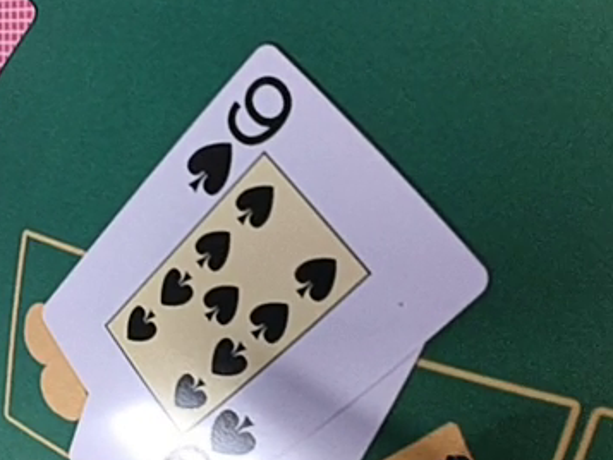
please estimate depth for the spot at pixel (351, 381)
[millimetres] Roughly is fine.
109 millimeters

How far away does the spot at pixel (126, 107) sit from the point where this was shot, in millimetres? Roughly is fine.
127 millimeters

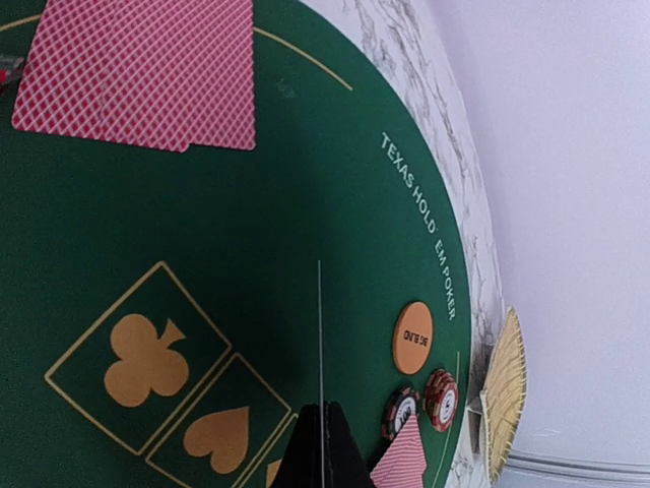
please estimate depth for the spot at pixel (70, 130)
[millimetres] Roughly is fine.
86 millimeters

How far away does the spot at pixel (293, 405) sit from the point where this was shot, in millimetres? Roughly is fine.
146 millimeters

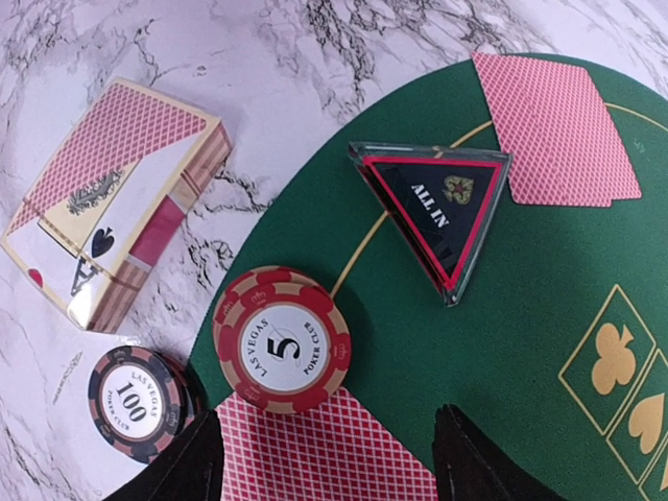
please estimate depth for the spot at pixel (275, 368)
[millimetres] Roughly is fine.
101 millimeters

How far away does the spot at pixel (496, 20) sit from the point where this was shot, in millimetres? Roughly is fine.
174 millimeters

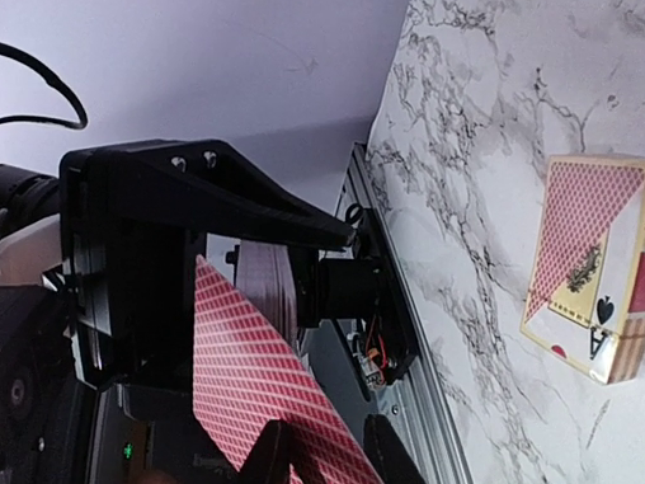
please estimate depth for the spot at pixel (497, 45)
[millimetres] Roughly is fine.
263 millimeters

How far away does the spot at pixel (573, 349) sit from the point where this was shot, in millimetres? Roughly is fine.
166 millimeters

